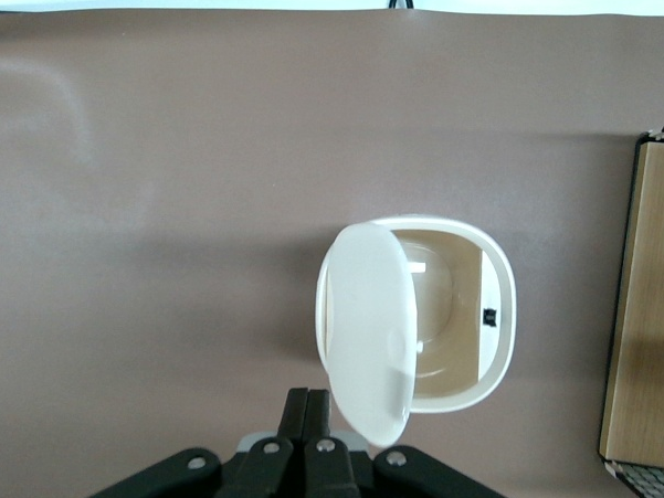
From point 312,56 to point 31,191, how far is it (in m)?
0.328

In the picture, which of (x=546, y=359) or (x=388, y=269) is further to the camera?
(x=546, y=359)

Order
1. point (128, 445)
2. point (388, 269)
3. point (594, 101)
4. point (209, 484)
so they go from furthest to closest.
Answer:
point (128, 445) → point (594, 101) → point (388, 269) → point (209, 484)

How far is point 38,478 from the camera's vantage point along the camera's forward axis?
0.453 m

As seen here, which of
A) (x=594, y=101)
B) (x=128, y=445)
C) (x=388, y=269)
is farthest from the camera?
(x=128, y=445)

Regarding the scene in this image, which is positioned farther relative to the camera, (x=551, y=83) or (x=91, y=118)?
(x=91, y=118)

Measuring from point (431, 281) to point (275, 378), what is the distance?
183mm

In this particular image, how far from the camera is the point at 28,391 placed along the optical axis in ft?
1.493

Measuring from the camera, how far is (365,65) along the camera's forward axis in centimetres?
41.7

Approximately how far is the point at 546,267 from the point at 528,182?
8.3 centimetres

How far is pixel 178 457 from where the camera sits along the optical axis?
10.2 centimetres

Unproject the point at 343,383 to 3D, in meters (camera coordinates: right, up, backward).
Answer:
(0.007, -0.080, -0.251)

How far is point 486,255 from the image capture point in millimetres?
274

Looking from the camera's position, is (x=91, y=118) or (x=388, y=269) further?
(x=91, y=118)

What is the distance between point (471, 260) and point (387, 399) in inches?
5.64

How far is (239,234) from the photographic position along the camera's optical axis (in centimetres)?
43.1

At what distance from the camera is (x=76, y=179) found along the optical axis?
1.474 feet

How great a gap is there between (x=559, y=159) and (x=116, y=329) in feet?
1.554

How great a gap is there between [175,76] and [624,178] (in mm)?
450

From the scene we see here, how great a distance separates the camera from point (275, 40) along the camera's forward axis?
1.398 ft

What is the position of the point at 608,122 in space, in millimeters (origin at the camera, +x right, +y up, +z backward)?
(259, 119, -392)

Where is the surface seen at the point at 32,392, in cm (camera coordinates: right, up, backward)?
(-32.0, -15.4, -45.4)

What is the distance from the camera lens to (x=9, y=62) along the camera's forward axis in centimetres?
45.6
